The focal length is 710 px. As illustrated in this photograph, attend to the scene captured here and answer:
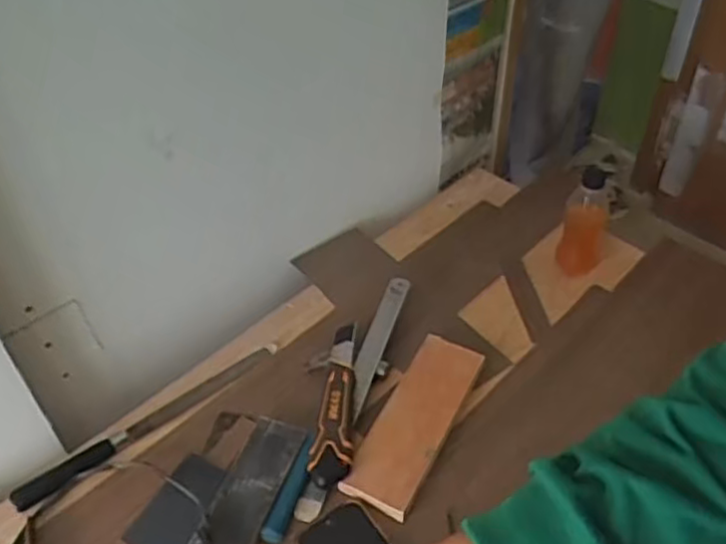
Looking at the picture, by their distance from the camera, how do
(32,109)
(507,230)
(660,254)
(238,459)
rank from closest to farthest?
(32,109), (238,459), (660,254), (507,230)

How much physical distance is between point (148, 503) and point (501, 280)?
520 millimetres

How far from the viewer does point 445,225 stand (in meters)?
1.092

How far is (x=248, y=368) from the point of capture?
2.878 feet

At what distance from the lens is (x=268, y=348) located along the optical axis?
0.919m

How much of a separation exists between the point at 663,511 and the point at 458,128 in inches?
34.07

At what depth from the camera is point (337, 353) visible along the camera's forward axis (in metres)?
0.878

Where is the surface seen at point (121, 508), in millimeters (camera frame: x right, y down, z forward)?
(-253, 248, 764)

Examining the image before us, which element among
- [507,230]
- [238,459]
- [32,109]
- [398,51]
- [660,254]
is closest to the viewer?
[32,109]

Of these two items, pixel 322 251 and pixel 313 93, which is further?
pixel 322 251

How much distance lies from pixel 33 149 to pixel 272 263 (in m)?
0.385

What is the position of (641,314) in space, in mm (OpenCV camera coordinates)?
(375, 57, 941)

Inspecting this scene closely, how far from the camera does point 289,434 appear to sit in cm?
80.7

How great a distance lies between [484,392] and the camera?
85.7cm

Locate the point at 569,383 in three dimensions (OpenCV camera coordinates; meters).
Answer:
(0.259, 0.139, 0.880)

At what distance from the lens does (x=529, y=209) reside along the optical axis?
1.092 metres

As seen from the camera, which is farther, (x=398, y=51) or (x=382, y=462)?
(x=398, y=51)

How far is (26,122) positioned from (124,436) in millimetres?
352

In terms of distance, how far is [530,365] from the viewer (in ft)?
2.908

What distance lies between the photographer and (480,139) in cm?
120.8

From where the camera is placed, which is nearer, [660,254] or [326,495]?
[326,495]

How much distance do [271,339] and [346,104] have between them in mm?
320

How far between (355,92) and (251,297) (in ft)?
1.103
